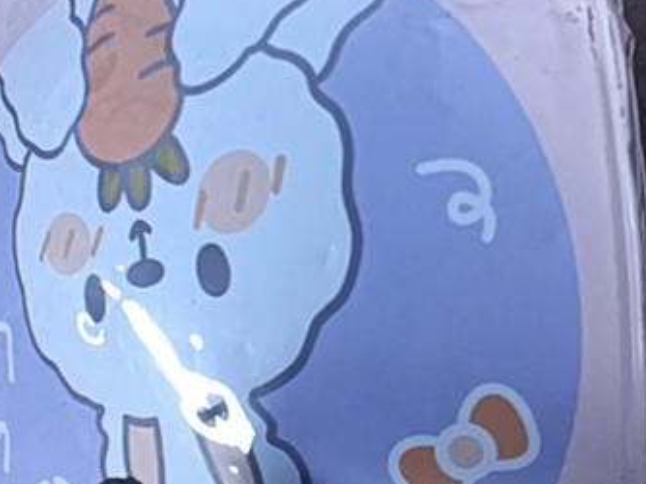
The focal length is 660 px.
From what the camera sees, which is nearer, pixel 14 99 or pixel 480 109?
pixel 480 109

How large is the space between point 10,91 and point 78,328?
0.064 meters

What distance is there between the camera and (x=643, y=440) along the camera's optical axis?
8.5 cm

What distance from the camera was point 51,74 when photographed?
144 mm

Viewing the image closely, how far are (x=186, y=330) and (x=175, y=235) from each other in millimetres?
18

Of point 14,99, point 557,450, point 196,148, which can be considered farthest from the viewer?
point 14,99

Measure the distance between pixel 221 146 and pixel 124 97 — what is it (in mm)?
29

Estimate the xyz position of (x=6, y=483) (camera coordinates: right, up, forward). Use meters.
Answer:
(-0.084, -0.065, 0.153)

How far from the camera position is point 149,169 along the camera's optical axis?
127 mm

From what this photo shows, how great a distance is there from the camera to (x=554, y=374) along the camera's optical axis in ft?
0.298

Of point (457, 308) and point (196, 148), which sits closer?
point (457, 308)

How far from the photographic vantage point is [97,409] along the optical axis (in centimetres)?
13.4

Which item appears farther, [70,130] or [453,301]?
[70,130]

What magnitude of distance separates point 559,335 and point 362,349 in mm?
31

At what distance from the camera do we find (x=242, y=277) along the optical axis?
0.116m

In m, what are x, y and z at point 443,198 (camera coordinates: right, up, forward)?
(0.018, 0.007, 0.099)

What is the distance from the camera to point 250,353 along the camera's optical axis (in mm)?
115

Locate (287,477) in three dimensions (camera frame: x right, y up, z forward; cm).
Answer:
(-0.7, -4.1, 11.1)

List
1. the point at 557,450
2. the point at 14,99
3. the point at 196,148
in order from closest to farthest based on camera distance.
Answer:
the point at 557,450, the point at 196,148, the point at 14,99

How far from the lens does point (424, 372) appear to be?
0.327ft

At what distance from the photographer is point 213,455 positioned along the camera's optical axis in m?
0.118

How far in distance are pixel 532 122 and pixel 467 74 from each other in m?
0.013

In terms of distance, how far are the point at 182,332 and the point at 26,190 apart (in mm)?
58
